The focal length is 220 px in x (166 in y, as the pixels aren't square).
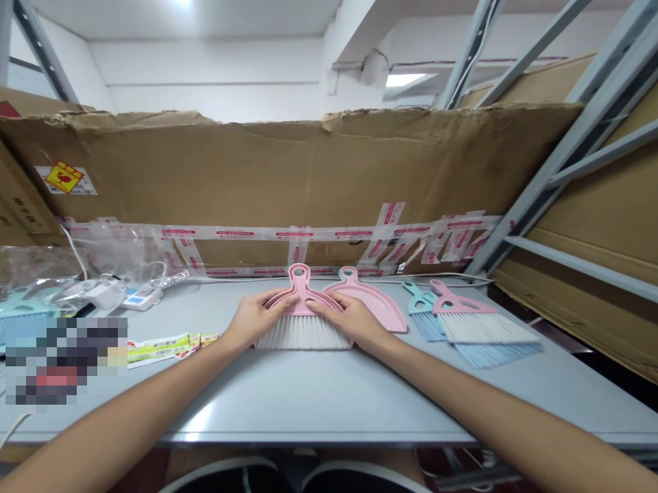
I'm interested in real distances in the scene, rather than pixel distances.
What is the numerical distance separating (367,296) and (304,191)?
1.090 ft

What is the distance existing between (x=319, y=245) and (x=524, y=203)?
427 millimetres

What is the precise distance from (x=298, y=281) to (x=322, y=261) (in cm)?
18.6

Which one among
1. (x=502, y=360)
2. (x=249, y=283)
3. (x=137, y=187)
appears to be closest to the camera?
(x=137, y=187)

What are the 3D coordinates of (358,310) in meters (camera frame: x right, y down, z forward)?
(0.045, 0.143, 0.389)

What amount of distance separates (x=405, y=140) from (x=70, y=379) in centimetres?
79.3

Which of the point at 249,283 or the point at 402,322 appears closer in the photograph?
the point at 402,322

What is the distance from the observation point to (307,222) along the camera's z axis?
0.480 metres

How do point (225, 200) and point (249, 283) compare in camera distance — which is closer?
point (225, 200)

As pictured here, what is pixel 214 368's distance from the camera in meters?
0.282

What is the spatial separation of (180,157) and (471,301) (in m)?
0.697

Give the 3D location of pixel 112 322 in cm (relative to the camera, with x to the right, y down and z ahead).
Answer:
(-41.6, 19.9, 33.5)

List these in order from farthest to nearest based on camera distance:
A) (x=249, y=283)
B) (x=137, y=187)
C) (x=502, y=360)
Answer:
(x=249, y=283) → (x=502, y=360) → (x=137, y=187)

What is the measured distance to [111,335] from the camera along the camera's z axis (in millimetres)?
334

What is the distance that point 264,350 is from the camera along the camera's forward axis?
367mm

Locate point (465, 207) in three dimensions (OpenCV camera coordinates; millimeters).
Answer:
(283, -110, 562)

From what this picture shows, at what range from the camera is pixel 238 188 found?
394 mm

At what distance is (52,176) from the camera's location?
0.313 metres

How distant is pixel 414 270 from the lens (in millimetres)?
686

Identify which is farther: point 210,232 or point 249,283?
point 249,283

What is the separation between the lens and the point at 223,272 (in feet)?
1.833

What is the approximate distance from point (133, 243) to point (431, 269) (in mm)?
793

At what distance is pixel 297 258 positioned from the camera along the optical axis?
549 mm
